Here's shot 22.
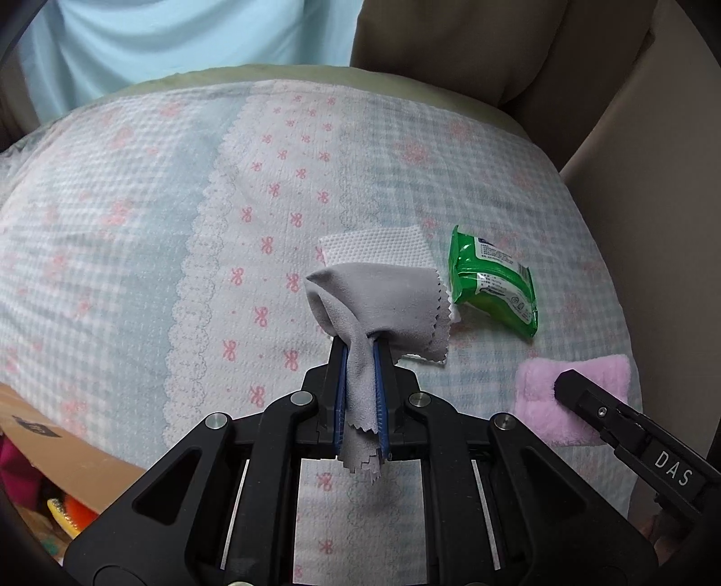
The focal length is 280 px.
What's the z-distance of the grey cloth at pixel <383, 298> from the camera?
12.6 centimeters
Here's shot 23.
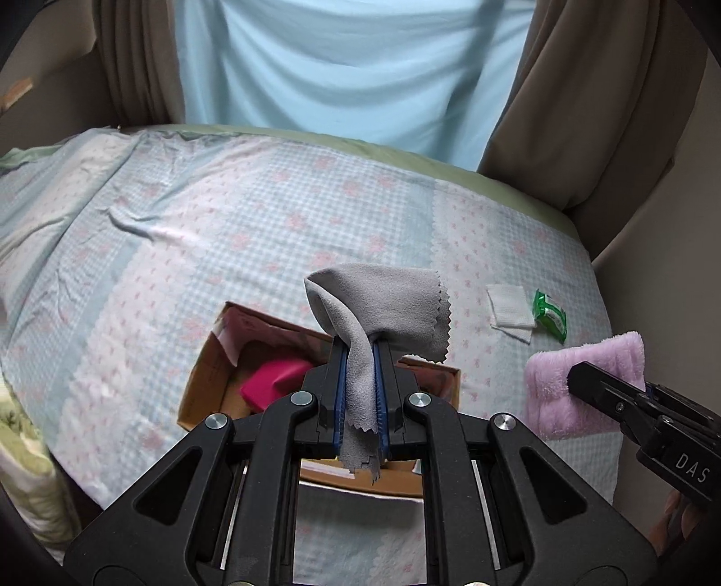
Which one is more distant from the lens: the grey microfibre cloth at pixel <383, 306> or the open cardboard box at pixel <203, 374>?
the open cardboard box
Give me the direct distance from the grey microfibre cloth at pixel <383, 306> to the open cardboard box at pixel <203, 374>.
28.3 centimeters
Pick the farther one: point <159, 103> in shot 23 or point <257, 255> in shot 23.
point <159, 103> in shot 23
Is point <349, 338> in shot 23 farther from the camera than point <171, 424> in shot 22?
no
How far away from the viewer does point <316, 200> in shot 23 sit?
58.8 centimeters
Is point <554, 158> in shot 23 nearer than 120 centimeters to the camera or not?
yes
